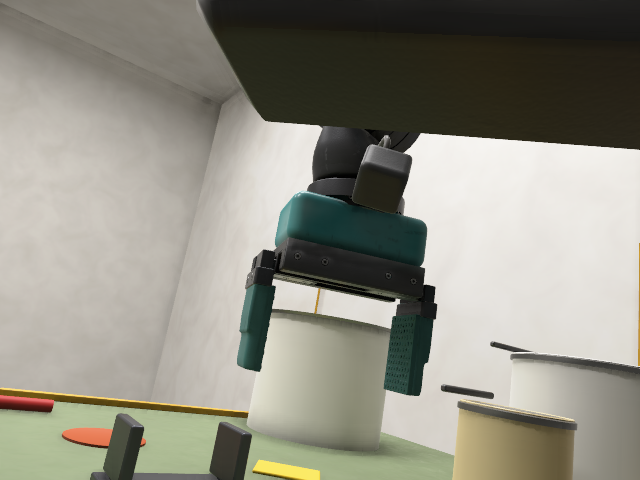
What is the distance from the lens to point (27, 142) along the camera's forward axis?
16.915ft

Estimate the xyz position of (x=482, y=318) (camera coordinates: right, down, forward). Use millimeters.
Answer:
(743, 359, 2229)

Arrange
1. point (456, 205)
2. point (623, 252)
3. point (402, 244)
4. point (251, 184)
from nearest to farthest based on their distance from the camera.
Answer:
1. point (402, 244)
2. point (623, 252)
3. point (456, 205)
4. point (251, 184)

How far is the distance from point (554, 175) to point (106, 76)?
526.1cm

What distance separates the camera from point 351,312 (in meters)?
3.01

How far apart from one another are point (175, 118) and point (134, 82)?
0.61m

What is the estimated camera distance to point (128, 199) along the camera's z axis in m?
5.69

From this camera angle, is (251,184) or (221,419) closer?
(221,419)

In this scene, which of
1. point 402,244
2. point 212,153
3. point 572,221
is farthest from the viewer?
point 212,153

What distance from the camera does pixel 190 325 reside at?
5141mm

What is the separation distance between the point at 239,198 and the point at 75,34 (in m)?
2.66

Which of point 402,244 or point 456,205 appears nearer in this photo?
point 402,244

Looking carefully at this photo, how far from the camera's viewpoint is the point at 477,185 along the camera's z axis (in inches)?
97.27

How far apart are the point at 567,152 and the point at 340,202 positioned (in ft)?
6.94

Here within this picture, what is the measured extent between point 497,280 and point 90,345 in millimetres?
4624

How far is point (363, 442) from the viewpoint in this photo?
862 millimetres

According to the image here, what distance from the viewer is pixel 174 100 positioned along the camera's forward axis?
6134mm

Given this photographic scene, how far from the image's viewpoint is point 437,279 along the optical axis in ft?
8.25

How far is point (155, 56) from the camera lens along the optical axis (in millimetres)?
5549

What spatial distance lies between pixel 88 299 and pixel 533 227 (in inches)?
187.94

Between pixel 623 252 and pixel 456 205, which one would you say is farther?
pixel 456 205

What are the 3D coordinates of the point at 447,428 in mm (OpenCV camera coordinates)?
(581, 858, 2219)

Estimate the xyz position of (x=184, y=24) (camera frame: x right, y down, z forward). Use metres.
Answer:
(-1.360, -2.162, 4.890)
